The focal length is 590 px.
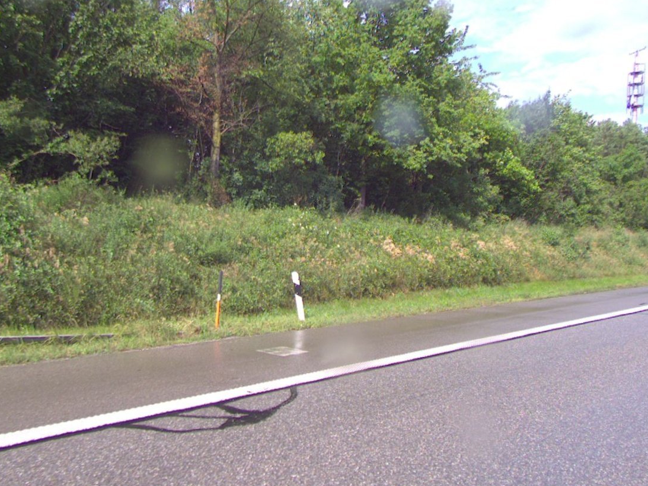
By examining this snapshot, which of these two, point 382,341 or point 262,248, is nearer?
point 382,341

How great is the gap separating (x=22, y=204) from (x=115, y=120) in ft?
28.7

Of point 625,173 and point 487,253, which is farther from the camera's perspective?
point 625,173

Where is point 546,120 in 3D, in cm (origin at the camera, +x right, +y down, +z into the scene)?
(1673, -905, 4863)

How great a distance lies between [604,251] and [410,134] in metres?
14.9

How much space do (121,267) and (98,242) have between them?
896mm

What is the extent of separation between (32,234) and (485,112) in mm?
30956

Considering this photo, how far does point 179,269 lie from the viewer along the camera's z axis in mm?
13437

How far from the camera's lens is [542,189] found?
3931cm

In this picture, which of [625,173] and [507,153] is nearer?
[507,153]

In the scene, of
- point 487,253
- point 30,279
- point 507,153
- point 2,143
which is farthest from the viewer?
point 507,153

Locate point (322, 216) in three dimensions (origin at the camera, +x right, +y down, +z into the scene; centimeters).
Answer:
(-10, -93, 2168)

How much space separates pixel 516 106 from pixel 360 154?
798 inches

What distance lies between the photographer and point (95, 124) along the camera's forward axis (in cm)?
2108

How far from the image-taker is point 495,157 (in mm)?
36347

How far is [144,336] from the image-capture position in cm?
879

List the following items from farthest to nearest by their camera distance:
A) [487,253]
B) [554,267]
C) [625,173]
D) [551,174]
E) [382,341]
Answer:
[625,173] > [551,174] > [554,267] > [487,253] > [382,341]

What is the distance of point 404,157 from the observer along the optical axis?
26.1 metres

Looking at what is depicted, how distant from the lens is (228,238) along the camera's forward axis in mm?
16156

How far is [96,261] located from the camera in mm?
12237

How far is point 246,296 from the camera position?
1410cm

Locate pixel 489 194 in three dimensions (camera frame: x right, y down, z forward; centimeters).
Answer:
(830, -236, 3199)

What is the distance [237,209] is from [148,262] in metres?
6.81
